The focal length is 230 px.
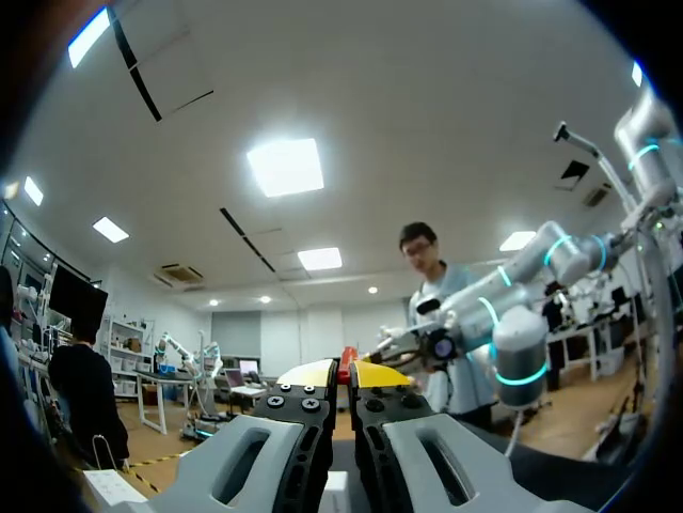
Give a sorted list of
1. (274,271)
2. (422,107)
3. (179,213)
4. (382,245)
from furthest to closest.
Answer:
(274,271) → (382,245) → (179,213) → (422,107)

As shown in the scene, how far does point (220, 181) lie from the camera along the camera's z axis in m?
1.819

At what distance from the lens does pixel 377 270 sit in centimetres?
408.6

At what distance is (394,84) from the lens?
46.69 inches

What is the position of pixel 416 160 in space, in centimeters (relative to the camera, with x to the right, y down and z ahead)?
(64.9, -95.3, 186.7)

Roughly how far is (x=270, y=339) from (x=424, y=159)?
496.6 centimetres

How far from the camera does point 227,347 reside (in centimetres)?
502.9

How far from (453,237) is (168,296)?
597.5cm

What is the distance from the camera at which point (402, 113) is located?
141.7 cm

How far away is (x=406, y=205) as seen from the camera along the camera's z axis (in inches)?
96.88

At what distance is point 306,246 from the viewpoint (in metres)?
3.086

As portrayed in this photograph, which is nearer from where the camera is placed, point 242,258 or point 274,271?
point 242,258

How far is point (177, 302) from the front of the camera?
14.242 ft

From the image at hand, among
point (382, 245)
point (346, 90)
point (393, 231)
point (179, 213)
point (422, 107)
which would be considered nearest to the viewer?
point (346, 90)

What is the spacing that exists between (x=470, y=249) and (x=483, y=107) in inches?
109.93

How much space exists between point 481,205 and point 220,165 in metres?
2.981

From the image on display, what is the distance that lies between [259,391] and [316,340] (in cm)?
292.3

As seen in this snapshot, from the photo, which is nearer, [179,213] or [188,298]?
[179,213]

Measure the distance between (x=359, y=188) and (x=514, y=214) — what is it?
7.942ft

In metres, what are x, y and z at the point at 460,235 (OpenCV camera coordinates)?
(1.743, -0.435, 3.136)

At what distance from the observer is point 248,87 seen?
1081 mm

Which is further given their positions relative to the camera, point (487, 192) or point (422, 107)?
point (487, 192)

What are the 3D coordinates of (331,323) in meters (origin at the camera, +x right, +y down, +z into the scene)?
(-0.345, 1.356, 5.067)
